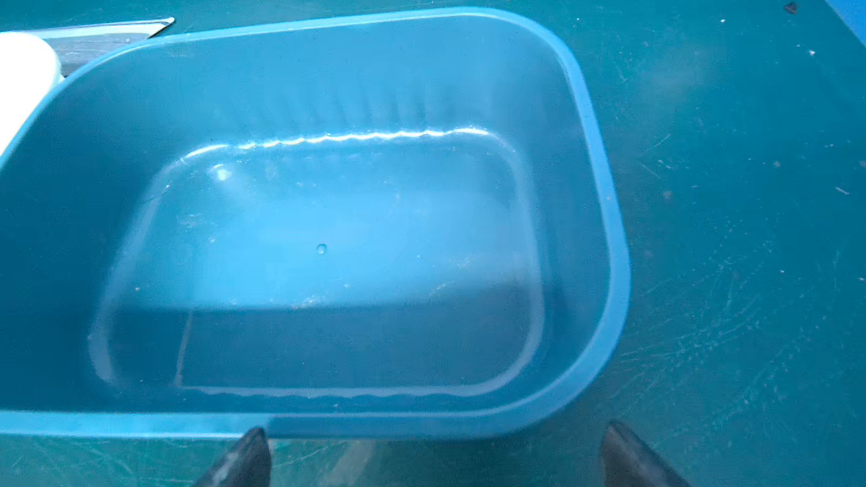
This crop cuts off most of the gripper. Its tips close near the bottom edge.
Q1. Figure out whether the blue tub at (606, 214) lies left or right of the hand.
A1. right

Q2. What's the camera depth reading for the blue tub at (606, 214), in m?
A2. around 0.11 m

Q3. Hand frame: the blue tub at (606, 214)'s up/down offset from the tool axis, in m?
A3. 0.04 m up

